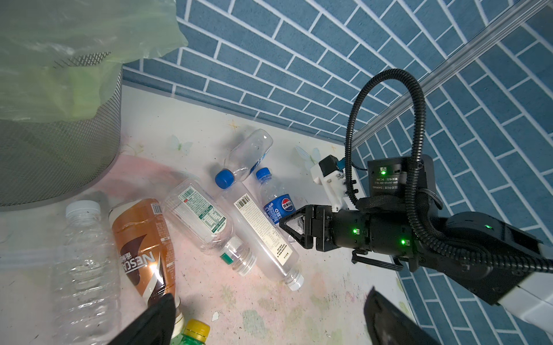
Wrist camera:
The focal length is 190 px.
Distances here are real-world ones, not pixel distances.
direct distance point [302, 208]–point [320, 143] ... 40 cm
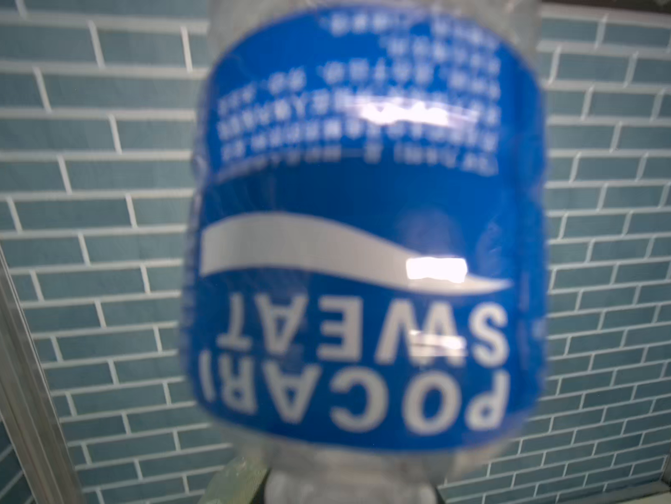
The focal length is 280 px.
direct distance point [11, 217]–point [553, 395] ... 88 cm
